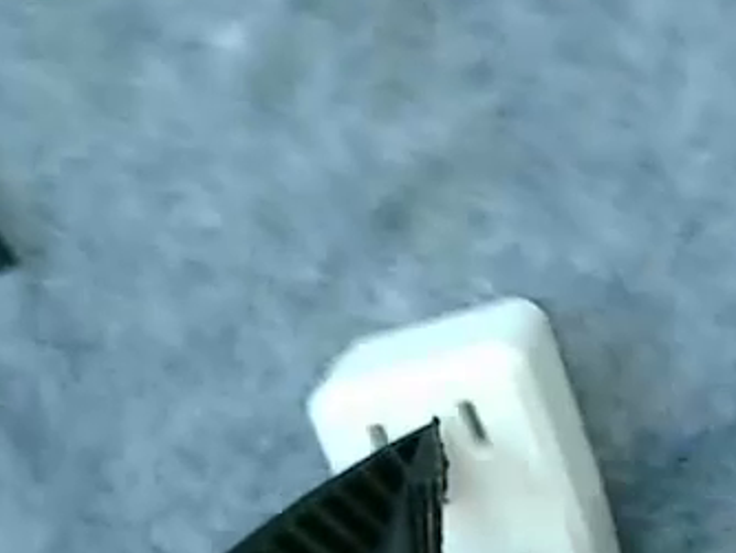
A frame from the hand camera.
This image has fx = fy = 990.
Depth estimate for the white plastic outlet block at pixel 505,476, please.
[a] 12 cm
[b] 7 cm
[a]
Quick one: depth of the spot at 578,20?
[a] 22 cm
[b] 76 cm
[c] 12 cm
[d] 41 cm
[c]
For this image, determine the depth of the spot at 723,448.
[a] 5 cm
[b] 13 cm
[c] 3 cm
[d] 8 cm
[b]
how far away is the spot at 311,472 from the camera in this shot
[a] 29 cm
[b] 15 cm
[b]
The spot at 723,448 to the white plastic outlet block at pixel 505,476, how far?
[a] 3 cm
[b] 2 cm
[a]
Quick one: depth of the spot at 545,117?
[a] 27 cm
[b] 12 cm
[b]
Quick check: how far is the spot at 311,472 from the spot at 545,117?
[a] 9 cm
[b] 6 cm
[b]
